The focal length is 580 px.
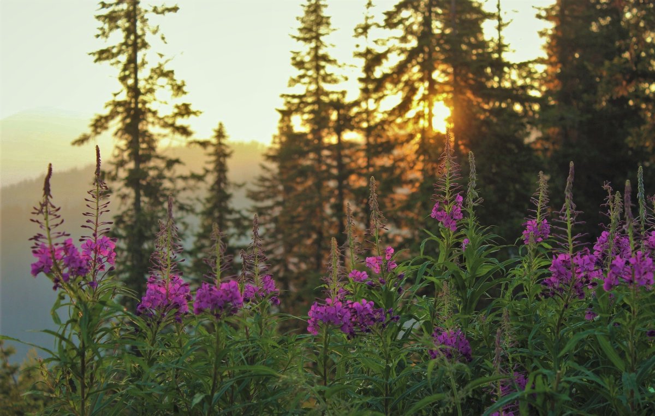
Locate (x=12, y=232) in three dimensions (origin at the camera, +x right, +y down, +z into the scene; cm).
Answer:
(-3774, 288, 7000)

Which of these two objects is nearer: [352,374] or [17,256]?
[352,374]

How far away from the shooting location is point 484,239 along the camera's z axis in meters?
4.77

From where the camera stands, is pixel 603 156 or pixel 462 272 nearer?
pixel 462 272

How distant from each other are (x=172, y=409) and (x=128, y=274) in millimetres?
23583

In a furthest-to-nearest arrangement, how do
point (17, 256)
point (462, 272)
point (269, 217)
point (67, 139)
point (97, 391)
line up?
point (17, 256)
point (269, 217)
point (67, 139)
point (462, 272)
point (97, 391)

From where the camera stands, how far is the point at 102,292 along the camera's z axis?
418 centimetres

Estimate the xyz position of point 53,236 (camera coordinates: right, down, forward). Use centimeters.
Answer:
(-189, 20, 404)

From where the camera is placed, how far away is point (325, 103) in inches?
1286

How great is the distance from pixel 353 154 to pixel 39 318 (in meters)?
57.0

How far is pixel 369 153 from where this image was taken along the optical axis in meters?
29.5

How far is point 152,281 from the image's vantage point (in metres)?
4.59

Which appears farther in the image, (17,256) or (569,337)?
(17,256)

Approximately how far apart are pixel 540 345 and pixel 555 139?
31.2 meters

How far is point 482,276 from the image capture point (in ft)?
16.5

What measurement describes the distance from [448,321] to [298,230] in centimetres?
2895

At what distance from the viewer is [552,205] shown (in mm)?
29531

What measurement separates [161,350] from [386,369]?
175 cm

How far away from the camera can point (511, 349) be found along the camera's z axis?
13.6ft

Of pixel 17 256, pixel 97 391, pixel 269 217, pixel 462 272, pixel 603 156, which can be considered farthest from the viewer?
pixel 17 256

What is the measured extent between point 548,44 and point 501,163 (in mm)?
15014

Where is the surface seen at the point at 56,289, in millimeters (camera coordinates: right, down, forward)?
(-1883, 565, 4062)

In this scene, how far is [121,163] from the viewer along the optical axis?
26.5 metres
